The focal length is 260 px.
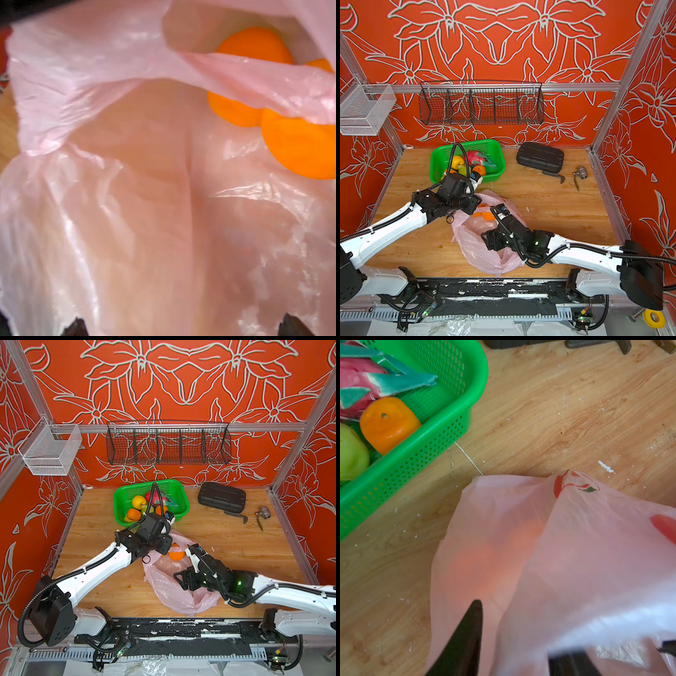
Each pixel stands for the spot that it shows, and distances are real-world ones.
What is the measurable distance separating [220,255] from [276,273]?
45mm

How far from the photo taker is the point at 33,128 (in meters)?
0.130

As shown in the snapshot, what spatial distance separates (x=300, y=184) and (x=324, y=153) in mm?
39

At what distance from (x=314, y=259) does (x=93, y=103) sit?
173 millimetres

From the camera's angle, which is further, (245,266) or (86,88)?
(245,266)

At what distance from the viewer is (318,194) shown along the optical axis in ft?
0.619

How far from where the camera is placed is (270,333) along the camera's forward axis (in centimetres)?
17.5

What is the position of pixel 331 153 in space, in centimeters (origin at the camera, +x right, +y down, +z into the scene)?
(10.6, -0.9, 16.2)

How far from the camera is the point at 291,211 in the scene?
0.194 m

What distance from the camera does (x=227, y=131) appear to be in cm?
24.7

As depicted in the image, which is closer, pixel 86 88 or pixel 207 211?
pixel 86 88

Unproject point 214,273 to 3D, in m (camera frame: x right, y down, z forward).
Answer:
(0.039, 0.081, 0.207)

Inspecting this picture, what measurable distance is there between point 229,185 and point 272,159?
4.2 cm

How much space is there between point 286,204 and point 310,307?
0.228 ft

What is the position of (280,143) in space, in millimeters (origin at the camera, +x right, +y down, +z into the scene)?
(80, -17, 181)

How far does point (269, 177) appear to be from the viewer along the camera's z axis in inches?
8.34

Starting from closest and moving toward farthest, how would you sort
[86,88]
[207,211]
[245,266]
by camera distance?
[86,88], [245,266], [207,211]

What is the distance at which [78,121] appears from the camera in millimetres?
124

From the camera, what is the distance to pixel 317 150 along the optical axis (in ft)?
0.543

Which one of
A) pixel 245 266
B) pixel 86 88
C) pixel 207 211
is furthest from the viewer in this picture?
pixel 207 211

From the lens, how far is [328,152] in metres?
0.162

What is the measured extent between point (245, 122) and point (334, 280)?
13.1 cm
